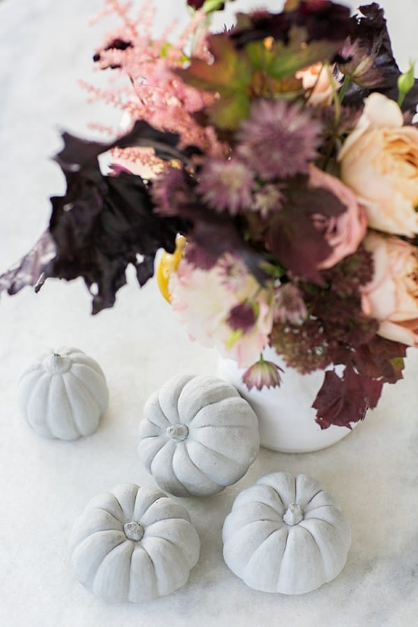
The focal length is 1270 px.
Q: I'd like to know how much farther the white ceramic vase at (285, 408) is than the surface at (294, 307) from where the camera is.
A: About 172mm
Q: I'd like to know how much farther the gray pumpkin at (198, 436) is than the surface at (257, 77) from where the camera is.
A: About 159mm
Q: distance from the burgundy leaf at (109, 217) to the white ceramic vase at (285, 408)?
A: About 214mm
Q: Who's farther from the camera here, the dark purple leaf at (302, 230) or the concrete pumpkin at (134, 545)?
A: The concrete pumpkin
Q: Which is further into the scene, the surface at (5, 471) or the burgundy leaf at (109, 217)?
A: The surface at (5, 471)
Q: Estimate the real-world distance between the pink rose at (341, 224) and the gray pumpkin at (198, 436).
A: About 224mm
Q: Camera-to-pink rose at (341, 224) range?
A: About 684mm
